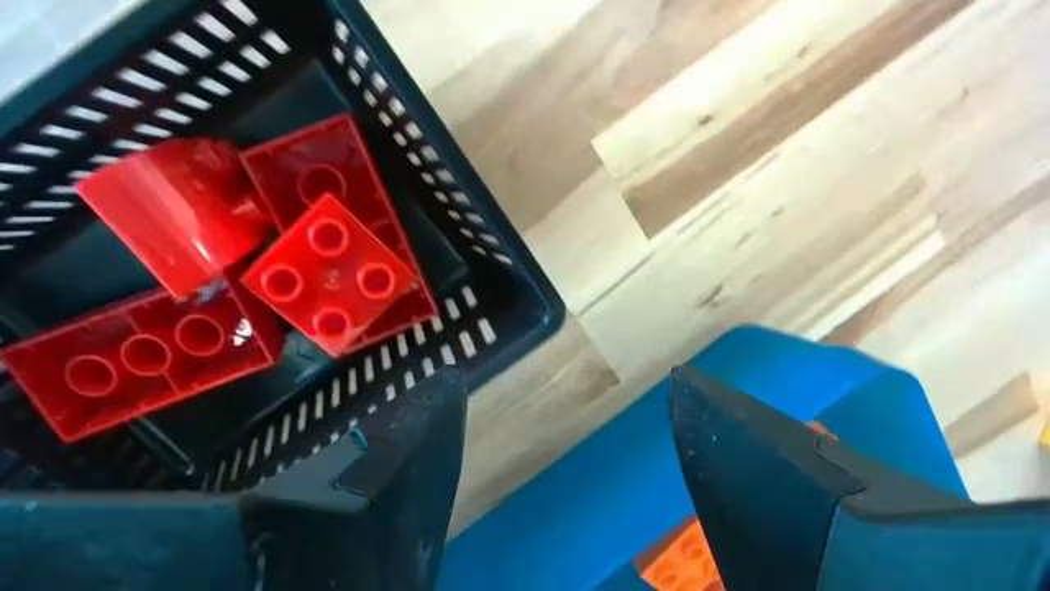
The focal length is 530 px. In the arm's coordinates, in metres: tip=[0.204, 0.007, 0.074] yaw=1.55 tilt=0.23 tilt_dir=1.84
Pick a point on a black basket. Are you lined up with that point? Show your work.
Black basket: at (235, 71)
Spot straight below the gripper: (536, 333)
Error right in the picture ≈ -0.076 m
Error up in the picture ≈ 0.068 m
Picture right, in the arm's axes = (cos(yaw), sin(yaw)) = (cos(1.55), sin(1.55)) = (0.021, 1.000)
Picture up, in the arm's axes = (-sin(yaw), cos(yaw)) = (-1.000, 0.021)
Move = error right × picture right + error up × picture up = -0.076 × (0.021, 1.000) + 0.068 × (-1.000, 0.021) = (-0.070, -0.075) m
Target = tip + move = (0.204, 0.007) + (-0.070, -0.075) = (0.134, -0.068) m
Length of the move = √((-0.070)² + (-0.075)²) = 0.103 m
Lined up (within 0.02 m)? 0.103 ≥ 0.02, so no
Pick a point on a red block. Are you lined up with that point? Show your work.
Red block: at (173, 194)
Spot straight below the gripper: (536, 333)
Error right in the picture ≈ -0.087 m
Error up in the picture ≈ 0.038 m
Picture right, in the arm's axes = (cos(yaw), sin(yaw)) = (cos(1.55), sin(1.55)) = (0.021, 1.000)
Picture up, in the arm's axes = (-sin(yaw), cos(yaw)) = (-1.000, 0.021)
Move = error right × picture right + error up × picture up = -0.087 × (0.021, 1.000) + 0.038 × (-1.000, 0.021) = (-0.040, -0.086) m
Target = tip + move = (0.204, 0.007) + (-0.040, -0.086) = (0.164, -0.079) m
Length of the move = √((-0.040)² + (-0.086)²) = 0.095 m
Lined up (within 0.02 m)? 0.095 ≥ 0.02, so no
